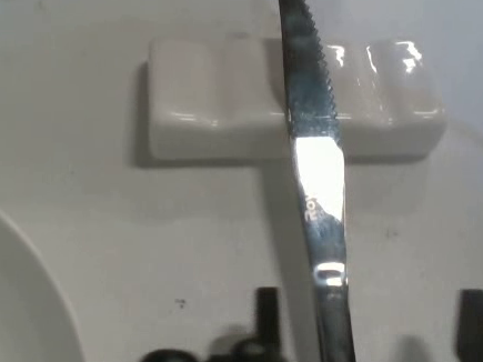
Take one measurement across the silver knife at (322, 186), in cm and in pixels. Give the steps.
True size ≈ 1.5 cm
Edges: (298, 190), (344, 184)
Size in pixels = sqrt((344 - 298)^2 + (190 - 184)^2) = 46 px
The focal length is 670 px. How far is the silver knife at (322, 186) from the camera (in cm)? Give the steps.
Distance = focal length * true size / size in pixels = 670 * 1.5 / 46 = 21.8 cm
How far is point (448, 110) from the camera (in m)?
0.26
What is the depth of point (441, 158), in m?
0.25
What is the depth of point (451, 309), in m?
0.23
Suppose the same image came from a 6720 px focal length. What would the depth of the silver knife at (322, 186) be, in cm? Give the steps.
Distance = focal length * true size / size in pixels = 6720 * 1.5 / 46 = 219.1 cm
